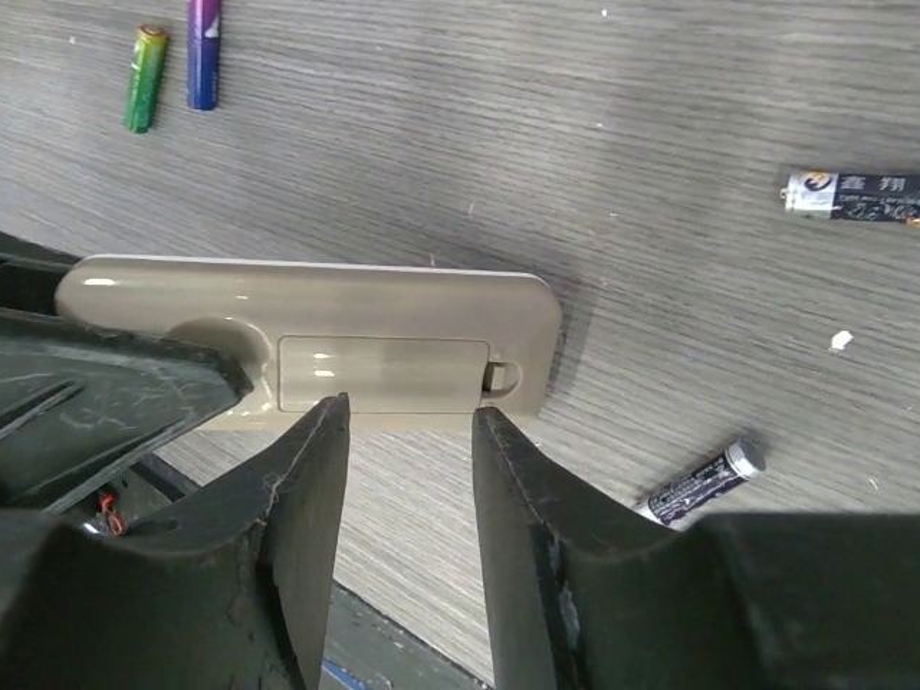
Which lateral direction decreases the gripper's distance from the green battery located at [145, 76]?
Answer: Left
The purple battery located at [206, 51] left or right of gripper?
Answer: Left
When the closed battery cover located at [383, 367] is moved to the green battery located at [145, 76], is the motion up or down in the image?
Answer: Up
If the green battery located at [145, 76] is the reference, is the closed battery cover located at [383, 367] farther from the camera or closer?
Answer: Closer
